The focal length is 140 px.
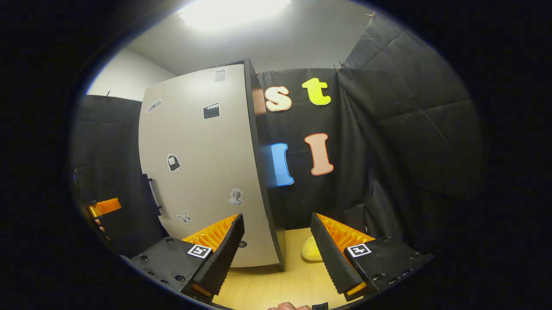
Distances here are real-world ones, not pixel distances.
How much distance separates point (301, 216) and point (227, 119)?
67.9 centimetres

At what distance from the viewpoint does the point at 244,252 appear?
32.7 cm

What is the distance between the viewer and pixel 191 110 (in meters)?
0.27

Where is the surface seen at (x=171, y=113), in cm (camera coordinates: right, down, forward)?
(-28.6, -14.0, 27.4)

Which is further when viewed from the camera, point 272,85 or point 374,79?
point 272,85

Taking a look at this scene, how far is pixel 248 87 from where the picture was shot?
260 mm

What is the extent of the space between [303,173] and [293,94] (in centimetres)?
44.7

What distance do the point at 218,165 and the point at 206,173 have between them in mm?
41

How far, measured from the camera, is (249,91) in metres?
0.26

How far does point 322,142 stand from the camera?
0.63 m

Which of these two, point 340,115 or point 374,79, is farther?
point 340,115

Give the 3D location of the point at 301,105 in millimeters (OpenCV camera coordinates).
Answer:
(117, -289, 614)

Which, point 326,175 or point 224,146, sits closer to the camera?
point 224,146

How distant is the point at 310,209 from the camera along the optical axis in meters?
0.69

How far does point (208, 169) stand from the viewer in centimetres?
29.1

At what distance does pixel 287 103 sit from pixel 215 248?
667 millimetres

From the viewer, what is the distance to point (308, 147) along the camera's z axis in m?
0.65
